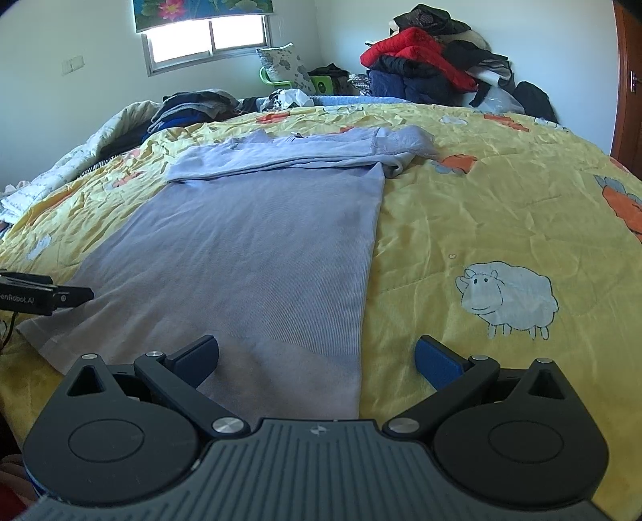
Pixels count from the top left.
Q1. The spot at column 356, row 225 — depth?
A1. Estimated at 23.4 centimetres.

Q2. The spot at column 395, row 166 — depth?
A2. Estimated at 31.8 centimetres.

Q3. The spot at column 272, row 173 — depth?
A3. Estimated at 35.9 centimetres.

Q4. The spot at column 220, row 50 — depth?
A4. Estimated at 185.7 centimetres.

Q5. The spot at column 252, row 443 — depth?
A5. Estimated at 5.0 centimetres.

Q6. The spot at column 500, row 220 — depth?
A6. Estimated at 22.5 centimetres.

